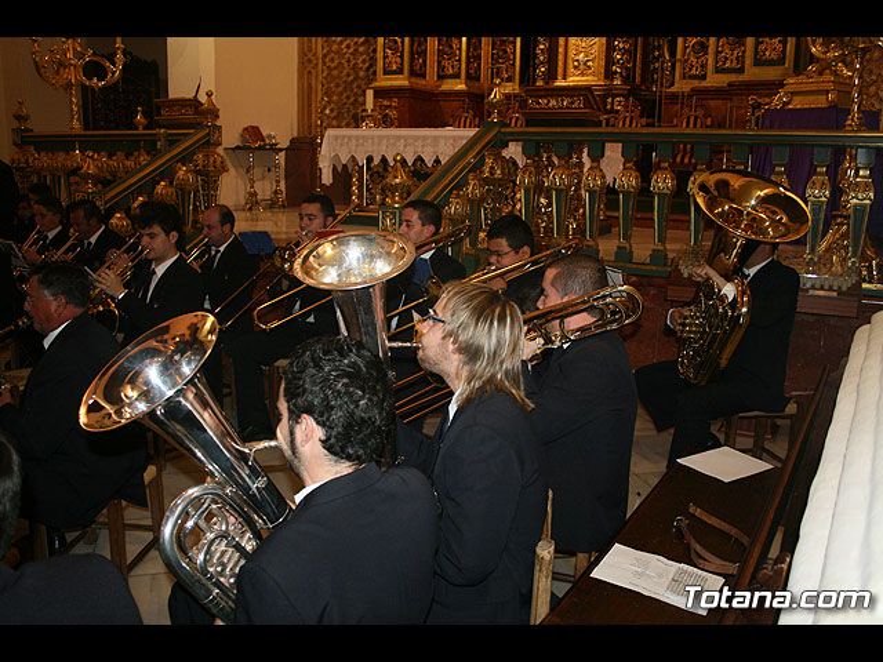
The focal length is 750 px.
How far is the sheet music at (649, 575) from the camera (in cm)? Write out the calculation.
Edge pixels: (604, 555), (716, 595)
Real span ≈ 32.5 cm
Apparent span = √((716 − 604)² + (595 − 555)²) = 119 px
Depth = focal length × real span ÷ apparent span = 750 × 32.5 ÷ 119 = 204.8 cm
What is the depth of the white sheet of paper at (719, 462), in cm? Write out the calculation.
Edge pixels: (677, 461), (773, 467)
Real span ≈ 36.0 cm
Apparent span = √((773 − 677)² + (467 − 461)²) = 96 px
Depth = focal length × real span ÷ apparent span = 750 × 36.0 ÷ 96 = 281.2 cm
